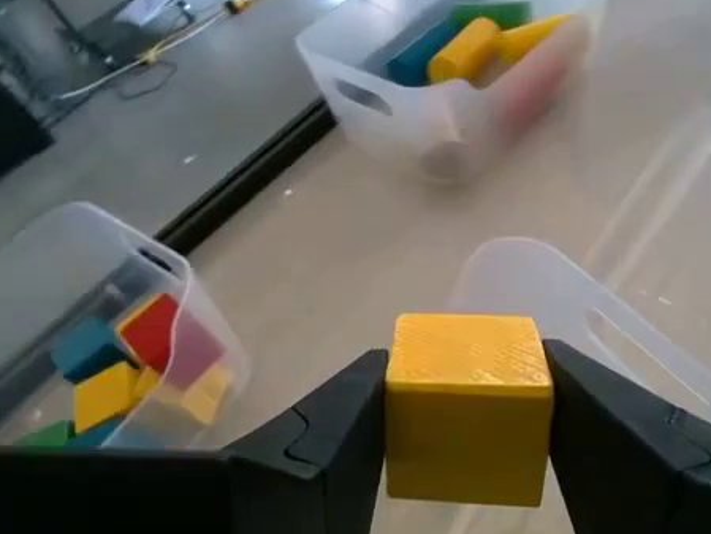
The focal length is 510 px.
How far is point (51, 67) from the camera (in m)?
2.589
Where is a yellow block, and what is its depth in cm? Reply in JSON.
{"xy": [467, 404], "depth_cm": 8.6}
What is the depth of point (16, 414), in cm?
31.4
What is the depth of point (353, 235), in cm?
34.0
